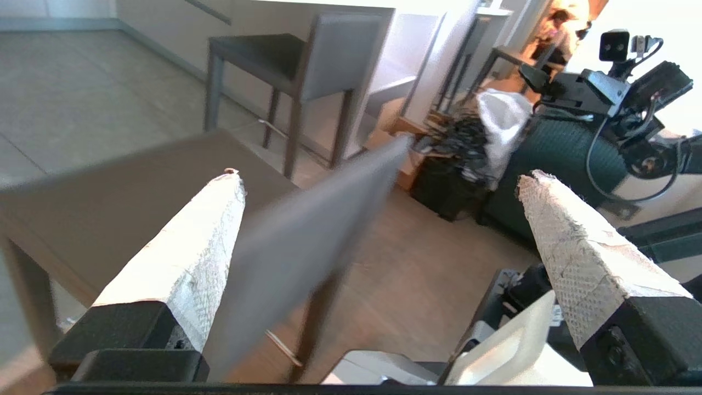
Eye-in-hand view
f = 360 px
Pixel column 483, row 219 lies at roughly 183.5cm from the camera.
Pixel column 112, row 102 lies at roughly 178.3cm from the camera.
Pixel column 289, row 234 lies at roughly 34.1cm from the camera.
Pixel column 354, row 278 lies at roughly 135.4cm from the camera.
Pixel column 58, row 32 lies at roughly 202.9cm from the camera.
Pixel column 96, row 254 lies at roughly 48.2cm from the camera.
